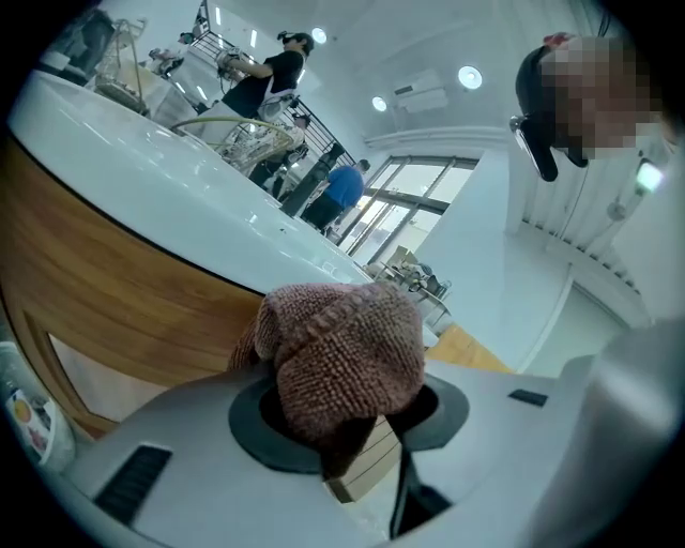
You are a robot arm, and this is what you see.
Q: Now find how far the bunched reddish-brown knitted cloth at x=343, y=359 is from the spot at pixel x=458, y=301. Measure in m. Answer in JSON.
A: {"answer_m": 2.53}
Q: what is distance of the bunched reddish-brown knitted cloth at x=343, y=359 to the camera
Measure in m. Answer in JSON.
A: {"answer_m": 0.06}
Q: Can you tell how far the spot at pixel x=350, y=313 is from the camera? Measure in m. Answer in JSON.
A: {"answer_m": 0.07}
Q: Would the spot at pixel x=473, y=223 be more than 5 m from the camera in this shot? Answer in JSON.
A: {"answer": false}
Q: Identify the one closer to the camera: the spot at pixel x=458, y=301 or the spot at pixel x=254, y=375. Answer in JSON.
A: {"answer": "spot at pixel x=254, y=375"}
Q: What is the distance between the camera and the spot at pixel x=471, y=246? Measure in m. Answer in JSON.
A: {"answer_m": 2.15}
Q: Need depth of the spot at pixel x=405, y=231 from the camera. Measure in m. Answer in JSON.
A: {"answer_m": 3.55}
